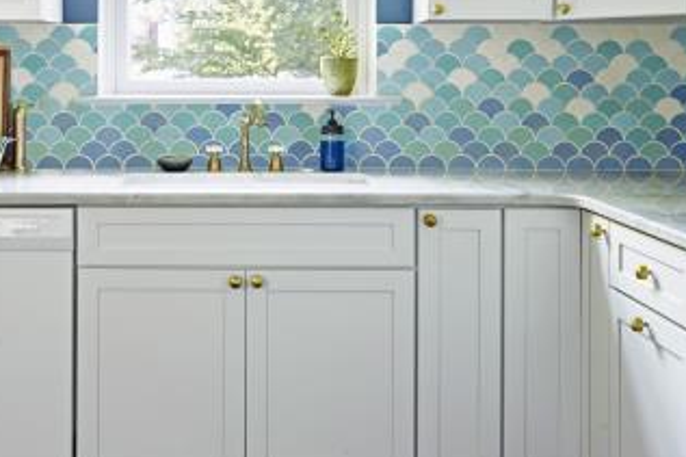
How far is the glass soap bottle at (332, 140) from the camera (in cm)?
349.8
